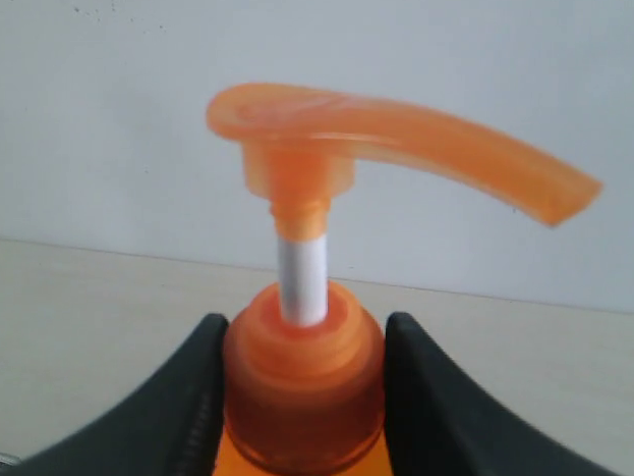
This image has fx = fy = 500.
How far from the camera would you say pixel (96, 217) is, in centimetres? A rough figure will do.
~59 centimetres.
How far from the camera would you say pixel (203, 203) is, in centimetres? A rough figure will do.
~54 centimetres.
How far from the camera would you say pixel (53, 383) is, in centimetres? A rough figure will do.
~43 centimetres.
